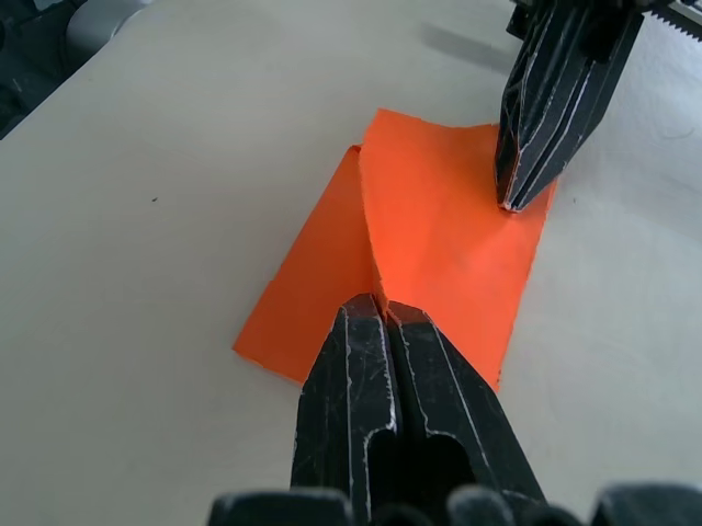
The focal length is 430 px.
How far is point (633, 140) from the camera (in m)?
0.186
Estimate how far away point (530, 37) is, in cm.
13.8
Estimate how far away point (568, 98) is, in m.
0.126
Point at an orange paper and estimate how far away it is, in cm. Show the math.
Pixel: (432, 213)
Opposite edges: (304, 227), (522, 290)
Size in the image = sqrt((522 - 304)**2 + (290 - 227)**2) = 227 px
True size ~ 7.3 cm
Distance = focal length * true size / size in the image = 430 * 7.3 / 227 = 13.8 cm
